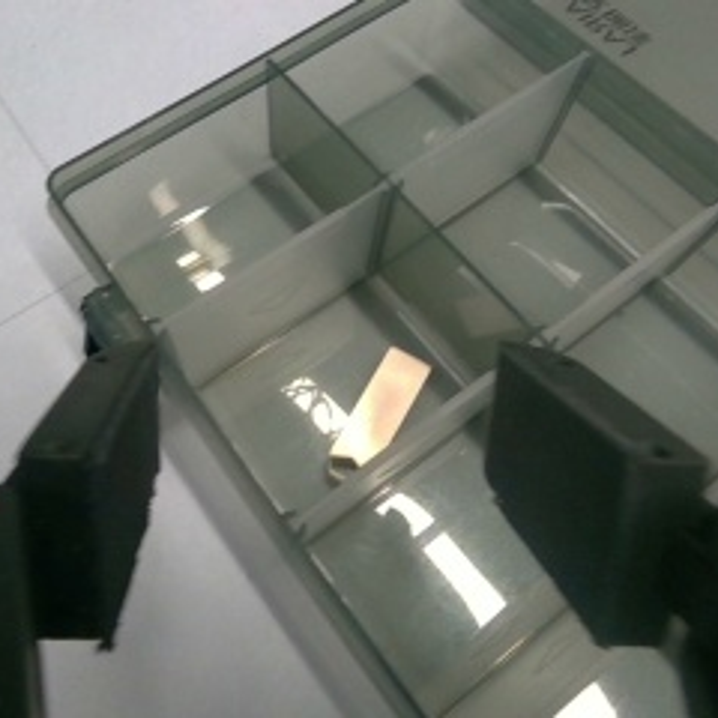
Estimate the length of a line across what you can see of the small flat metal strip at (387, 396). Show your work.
True span ≈ 3.2 cm
Endpoints: (350, 464), (410, 357)
Span in pixels = sqrt((410 - 350)^2 + (464 - 357)^2) = 123 px
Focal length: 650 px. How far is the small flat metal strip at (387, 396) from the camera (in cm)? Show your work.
Distance = focal length * true span / span in pixels = 650 * 3.2 / 123 = 16.9 cm
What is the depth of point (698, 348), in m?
0.171
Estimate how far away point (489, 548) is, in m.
0.154
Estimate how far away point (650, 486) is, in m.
0.067
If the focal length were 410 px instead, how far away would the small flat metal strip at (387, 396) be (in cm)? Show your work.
Distance = focal length * true span / span in pixels = 410 * 3.2 / 123 = 10.7 cm
